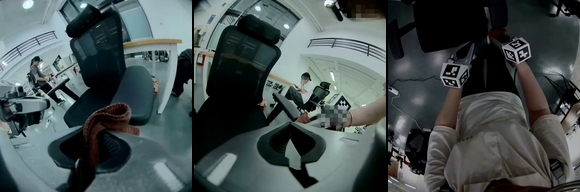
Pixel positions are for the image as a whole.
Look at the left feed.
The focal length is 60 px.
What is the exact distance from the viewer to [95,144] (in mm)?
82

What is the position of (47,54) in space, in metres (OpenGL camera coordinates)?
(-3.243, 2.924, -3.094)

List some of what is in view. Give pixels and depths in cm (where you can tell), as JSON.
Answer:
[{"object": "seat", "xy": [132, 92]}, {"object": "white table", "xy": [156, 42]}, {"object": "cloth", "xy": [103, 121], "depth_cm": 8.6}]

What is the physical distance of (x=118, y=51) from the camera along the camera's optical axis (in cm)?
33.1

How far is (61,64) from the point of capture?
13.492 ft

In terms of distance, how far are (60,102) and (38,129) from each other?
1064mm

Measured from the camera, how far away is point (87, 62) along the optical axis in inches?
19.73

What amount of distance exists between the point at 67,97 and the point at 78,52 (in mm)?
1624

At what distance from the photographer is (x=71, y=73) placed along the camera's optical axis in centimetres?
420.6

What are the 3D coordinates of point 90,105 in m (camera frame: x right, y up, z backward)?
(-0.042, -0.076, -0.492)

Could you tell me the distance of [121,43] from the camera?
294 millimetres

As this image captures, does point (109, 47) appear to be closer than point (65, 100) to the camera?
Yes

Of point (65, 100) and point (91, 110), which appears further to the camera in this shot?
point (65, 100)

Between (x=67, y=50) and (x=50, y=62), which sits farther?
(x=50, y=62)

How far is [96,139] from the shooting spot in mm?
84

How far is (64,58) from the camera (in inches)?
143.23

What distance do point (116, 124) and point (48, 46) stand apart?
453.5cm

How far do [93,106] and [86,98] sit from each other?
13.9 centimetres
